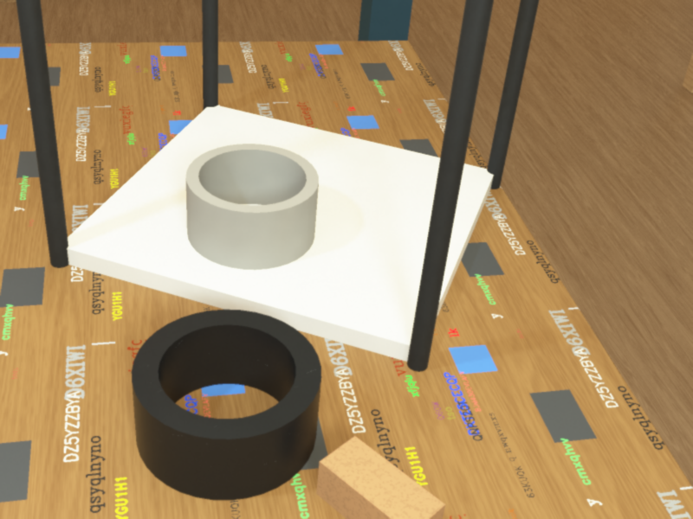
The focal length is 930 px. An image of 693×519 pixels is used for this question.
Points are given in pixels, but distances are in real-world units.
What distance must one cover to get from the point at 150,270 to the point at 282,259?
0.300 feet

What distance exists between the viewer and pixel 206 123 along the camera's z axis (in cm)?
81.4

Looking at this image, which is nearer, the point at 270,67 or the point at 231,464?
the point at 231,464

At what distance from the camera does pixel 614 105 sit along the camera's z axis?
271.6cm

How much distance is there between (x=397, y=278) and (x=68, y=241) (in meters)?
0.232

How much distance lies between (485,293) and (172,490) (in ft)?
0.903

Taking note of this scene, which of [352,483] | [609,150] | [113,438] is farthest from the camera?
[609,150]

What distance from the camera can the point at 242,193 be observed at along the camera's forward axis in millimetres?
709

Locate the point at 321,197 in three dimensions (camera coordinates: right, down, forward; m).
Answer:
(-0.019, -0.049, 0.732)

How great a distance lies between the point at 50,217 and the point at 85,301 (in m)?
0.062

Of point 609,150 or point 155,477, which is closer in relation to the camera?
point 155,477

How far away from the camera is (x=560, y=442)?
0.558 m

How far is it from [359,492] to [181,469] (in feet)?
0.313

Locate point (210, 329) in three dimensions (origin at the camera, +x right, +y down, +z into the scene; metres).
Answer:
(-0.080, 0.041, 0.546)

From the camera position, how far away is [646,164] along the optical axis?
2.442m

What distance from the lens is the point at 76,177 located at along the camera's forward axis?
2.467ft

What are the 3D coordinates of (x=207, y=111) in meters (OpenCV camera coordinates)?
(-0.124, -0.133, 0.833)

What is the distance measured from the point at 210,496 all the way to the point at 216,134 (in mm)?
382

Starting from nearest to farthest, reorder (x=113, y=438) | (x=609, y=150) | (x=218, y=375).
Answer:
(x=113, y=438) < (x=218, y=375) < (x=609, y=150)

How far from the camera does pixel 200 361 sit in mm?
557

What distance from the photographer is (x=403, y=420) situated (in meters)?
0.562

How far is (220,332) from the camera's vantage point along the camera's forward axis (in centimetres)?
55.0

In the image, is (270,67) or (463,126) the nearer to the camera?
(463,126)
